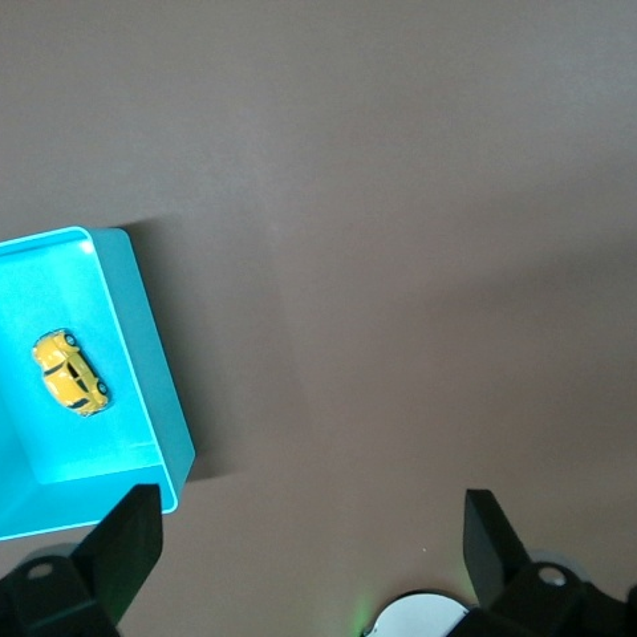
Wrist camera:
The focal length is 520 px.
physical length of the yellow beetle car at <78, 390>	11 centimetres
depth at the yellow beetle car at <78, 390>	61 centimetres
